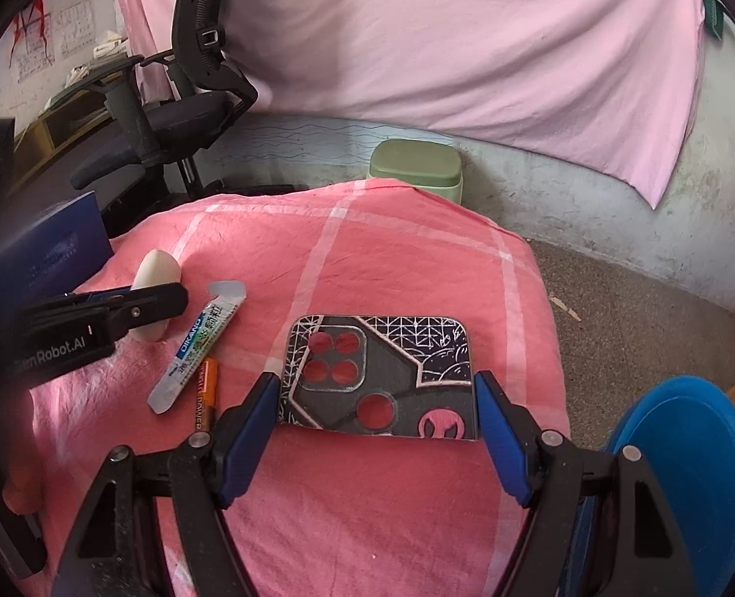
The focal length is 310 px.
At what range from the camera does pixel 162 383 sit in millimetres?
117

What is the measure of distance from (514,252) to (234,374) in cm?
17.8

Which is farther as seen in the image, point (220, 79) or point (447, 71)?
point (447, 71)

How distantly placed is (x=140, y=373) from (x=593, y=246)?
1.22 meters

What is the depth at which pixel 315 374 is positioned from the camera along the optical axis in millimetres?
112

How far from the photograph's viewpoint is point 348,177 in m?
1.00

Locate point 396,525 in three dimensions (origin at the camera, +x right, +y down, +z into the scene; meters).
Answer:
(0.009, 0.074, 0.078)

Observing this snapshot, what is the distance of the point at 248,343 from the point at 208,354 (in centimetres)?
2.2

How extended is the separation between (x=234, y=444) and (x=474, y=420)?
81 millimetres

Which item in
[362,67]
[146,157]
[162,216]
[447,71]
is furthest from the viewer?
[362,67]

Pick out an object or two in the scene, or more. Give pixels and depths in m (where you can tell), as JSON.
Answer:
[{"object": "blue bin", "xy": [685, 479]}, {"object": "toothpaste sachet", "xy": [200, 350], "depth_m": 0.127}, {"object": "orange battery", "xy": [205, 395], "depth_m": 0.114}, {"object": "black patterned phone case", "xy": [378, 375], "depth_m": 0.111}]

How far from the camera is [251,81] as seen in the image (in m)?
0.73

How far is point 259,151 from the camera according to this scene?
39.18 inches

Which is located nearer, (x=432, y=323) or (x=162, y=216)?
(x=432, y=323)

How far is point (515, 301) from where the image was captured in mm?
145

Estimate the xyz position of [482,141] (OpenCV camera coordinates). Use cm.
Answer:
(33.3, -46.0, 75.6)

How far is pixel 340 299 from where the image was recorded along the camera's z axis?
143 millimetres

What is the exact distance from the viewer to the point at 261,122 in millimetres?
892
